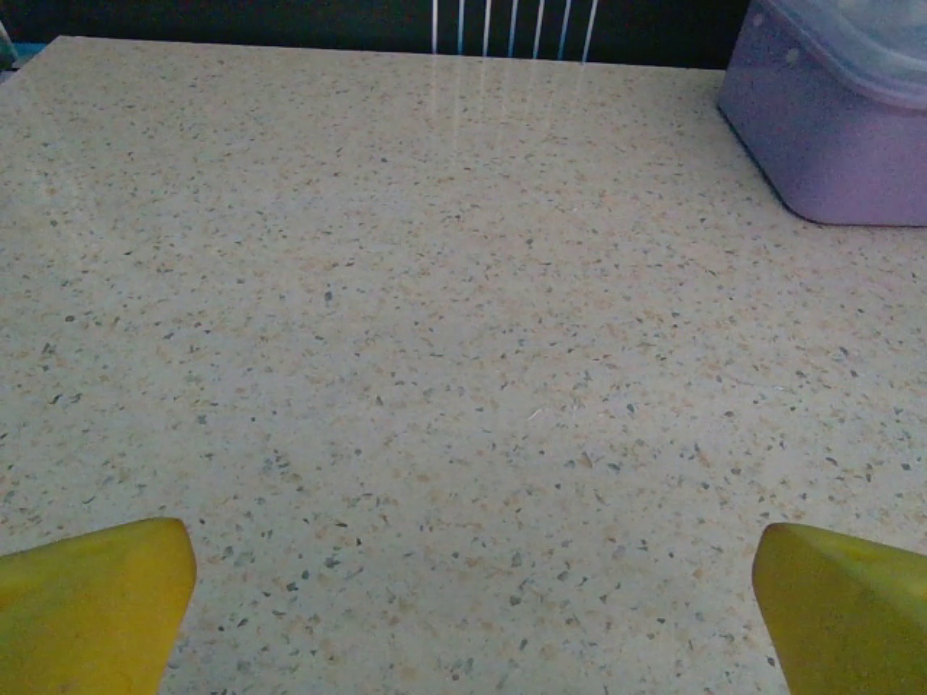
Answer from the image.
**Question:** Which direction in the camera image, right or left, would you advise sending the gripper so it ends up farther from the lid seen at (871, 42)?
**Answer:** left

**Question:** If this photo were printed on thin paper, held up to a light and viewed from the back, on which side would the lid seen at (871, 42) be: left or right?
**Answer:** left

**Question:** Which way should the camera turn, left or right, for the purple case seen at (821, 100) to leave the frame before whatever is at the centre of the current view does?
**Answer:** left

